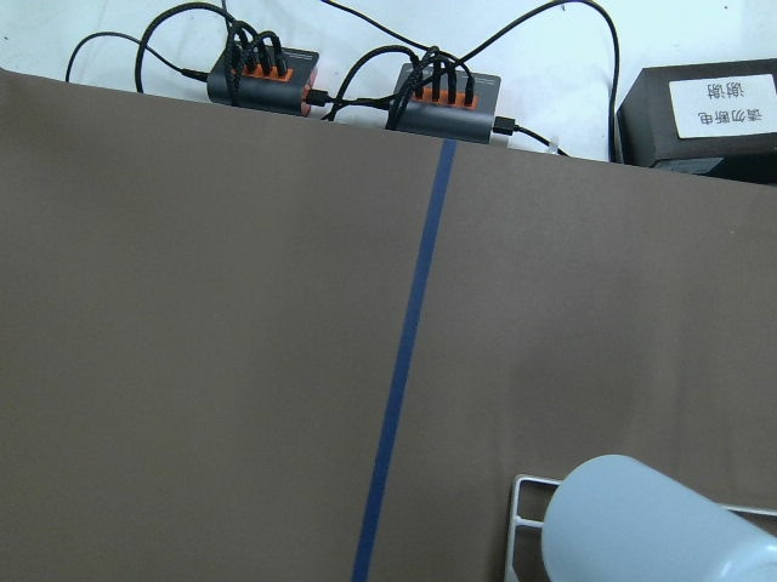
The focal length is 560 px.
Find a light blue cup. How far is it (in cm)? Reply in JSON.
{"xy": [622, 521], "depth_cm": 22.9}
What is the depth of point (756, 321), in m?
0.367
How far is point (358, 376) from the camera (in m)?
0.384
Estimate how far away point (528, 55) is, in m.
0.534
